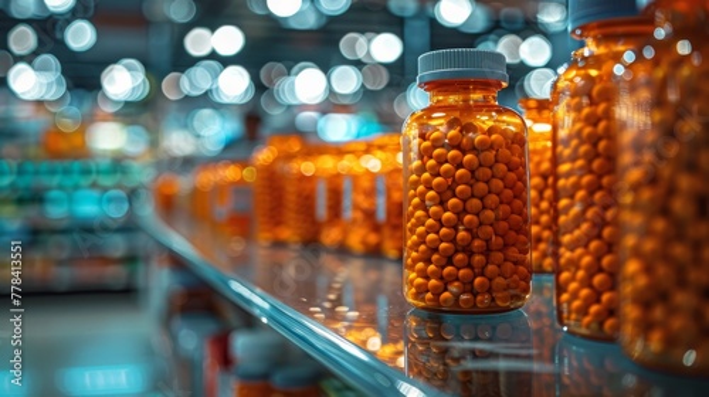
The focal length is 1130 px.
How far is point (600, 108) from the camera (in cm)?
42.4
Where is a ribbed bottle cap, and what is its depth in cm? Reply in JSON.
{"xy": [461, 64], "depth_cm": 48.0}
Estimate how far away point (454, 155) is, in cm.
48.2
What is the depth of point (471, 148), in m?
0.481
